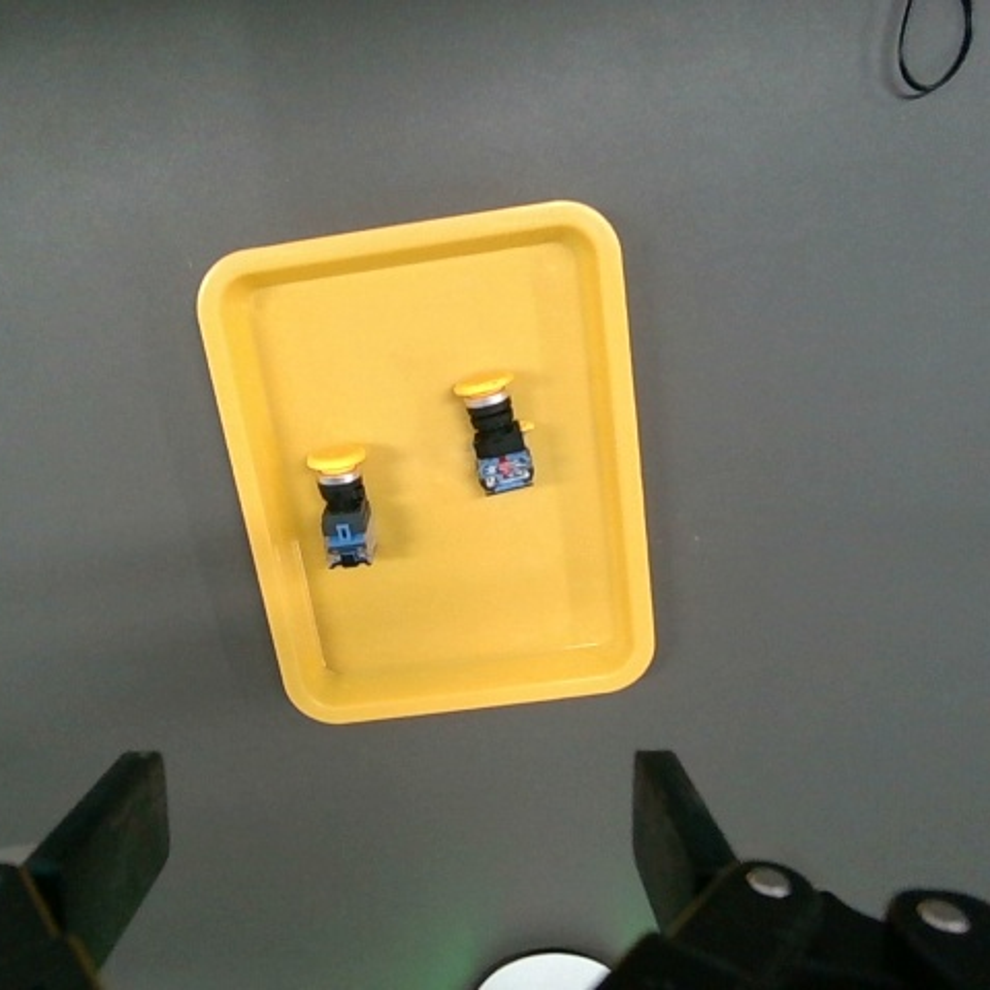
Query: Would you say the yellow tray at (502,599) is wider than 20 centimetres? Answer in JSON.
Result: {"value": true}
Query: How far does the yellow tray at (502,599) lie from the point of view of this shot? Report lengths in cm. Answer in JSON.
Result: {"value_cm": 58.0}
